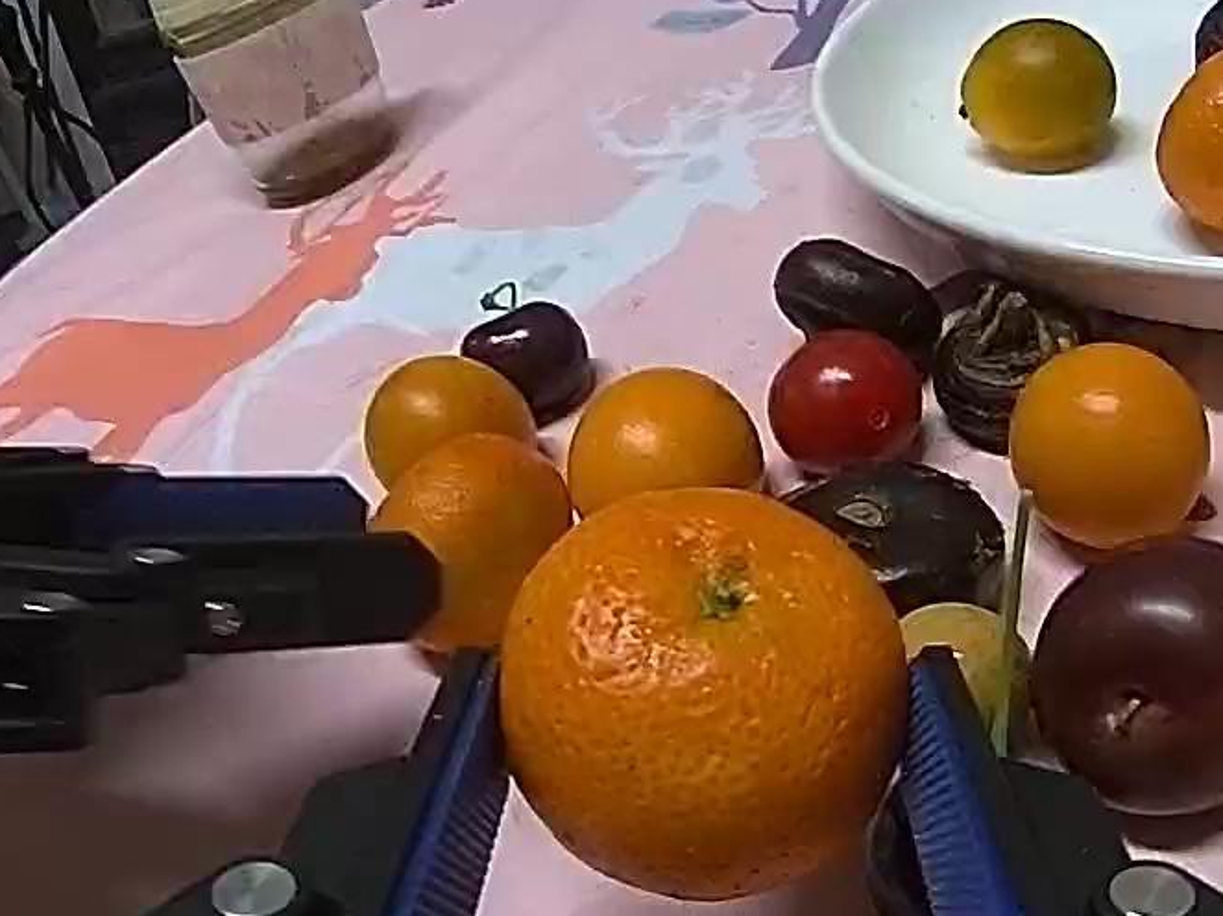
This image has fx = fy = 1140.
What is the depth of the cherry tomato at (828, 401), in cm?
22.1
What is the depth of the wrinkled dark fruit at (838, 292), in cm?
23.9
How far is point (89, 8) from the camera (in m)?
1.73
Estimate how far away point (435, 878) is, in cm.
8.2
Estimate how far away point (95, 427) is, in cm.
33.8
